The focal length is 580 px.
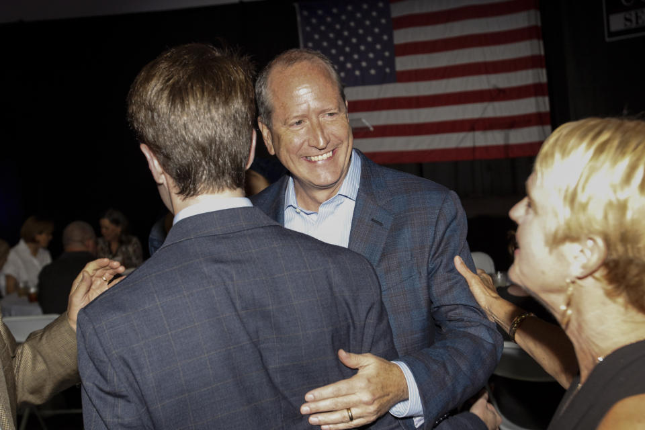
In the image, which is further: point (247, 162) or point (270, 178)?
point (270, 178)

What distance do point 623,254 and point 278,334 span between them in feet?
2.09

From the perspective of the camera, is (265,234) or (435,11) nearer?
(265,234)

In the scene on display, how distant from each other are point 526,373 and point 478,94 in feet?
18.7

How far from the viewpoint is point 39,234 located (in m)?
6.55

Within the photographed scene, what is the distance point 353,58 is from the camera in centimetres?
801

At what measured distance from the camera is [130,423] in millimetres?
1050

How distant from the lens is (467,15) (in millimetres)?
7758

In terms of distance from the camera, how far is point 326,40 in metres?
8.09

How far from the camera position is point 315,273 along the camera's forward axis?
116 centimetres

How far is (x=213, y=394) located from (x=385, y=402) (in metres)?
0.40

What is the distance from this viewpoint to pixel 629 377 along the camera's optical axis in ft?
3.32

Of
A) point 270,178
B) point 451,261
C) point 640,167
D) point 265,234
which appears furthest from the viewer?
point 270,178

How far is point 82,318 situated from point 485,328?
1.07m

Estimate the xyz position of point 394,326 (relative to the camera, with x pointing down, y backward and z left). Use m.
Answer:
(0.32, -1.68, -0.21)

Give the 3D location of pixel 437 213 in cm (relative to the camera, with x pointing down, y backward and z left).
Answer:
(0, -172, -34)

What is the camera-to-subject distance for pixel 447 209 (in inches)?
68.3

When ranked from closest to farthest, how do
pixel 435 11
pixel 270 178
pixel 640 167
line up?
pixel 640 167
pixel 270 178
pixel 435 11

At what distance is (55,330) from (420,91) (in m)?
6.82

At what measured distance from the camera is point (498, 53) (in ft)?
25.6

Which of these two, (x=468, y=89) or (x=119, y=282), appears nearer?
(x=119, y=282)

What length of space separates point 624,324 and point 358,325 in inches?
19.9

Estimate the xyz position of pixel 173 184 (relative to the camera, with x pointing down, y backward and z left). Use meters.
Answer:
(-0.06, -1.20, 0.31)
